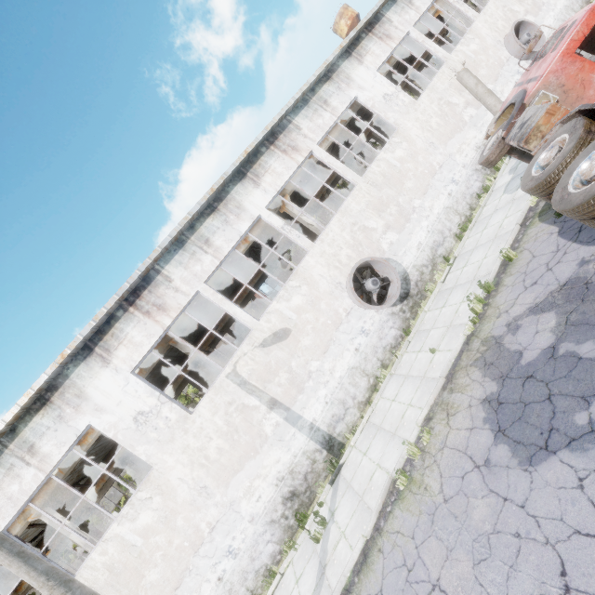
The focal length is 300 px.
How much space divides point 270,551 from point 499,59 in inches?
1040

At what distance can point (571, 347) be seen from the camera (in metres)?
5.73

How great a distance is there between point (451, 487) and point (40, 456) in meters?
12.0

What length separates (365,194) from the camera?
13.6 m

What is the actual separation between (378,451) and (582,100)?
10754 millimetres

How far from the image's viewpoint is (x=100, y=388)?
33.7 feet

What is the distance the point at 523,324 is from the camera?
282 inches

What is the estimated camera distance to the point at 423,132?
49.1 ft

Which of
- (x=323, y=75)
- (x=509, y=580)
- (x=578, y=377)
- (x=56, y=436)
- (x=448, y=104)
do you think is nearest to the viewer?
(x=509, y=580)

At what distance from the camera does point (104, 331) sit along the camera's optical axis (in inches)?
420

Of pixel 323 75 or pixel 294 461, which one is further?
pixel 323 75

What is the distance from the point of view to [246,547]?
33.1 ft

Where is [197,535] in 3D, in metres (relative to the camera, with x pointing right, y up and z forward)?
(-3.33, -7.94, 9.91)

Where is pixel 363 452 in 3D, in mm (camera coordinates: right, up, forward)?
(2179, -5146, 9891)

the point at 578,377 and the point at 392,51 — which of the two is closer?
the point at 578,377

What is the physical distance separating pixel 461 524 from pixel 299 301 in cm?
829

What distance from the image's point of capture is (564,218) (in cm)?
825

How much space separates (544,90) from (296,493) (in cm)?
1410

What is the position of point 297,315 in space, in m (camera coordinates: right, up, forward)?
(-0.02, -0.73, 11.98)

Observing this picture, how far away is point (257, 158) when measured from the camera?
1307 centimetres

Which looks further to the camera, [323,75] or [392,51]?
[392,51]

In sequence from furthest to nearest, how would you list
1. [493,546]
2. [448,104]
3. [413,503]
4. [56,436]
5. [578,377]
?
[448,104], [56,436], [413,503], [578,377], [493,546]

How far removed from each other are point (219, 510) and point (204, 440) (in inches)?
93.1
